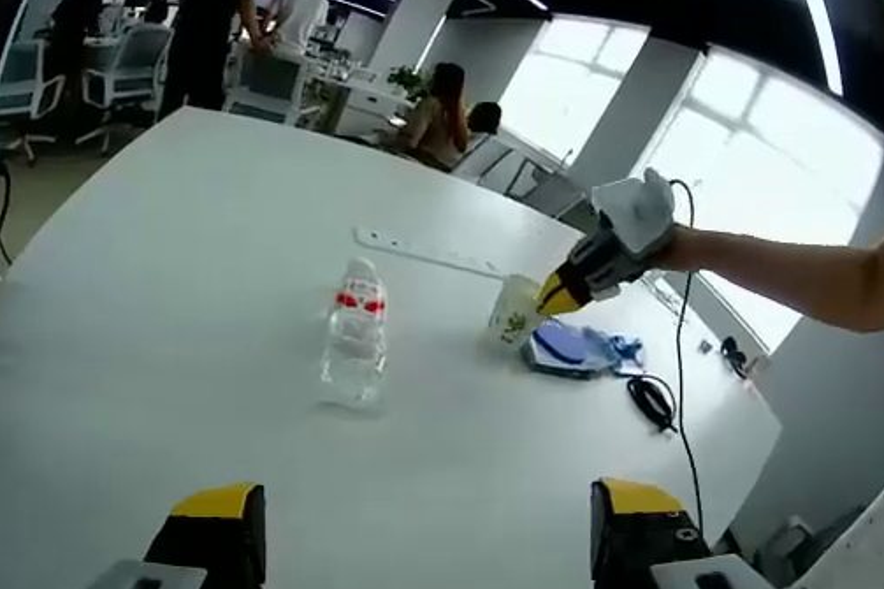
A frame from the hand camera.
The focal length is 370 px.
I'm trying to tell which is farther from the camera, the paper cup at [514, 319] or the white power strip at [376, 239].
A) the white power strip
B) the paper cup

A) the white power strip

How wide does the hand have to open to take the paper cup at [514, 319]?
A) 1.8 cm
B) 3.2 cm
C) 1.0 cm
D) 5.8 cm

D) 5.8 cm

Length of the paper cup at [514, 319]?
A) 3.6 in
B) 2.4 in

A) 3.6 in

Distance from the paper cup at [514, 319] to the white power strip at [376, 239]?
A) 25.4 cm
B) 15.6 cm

A) 25.4 cm

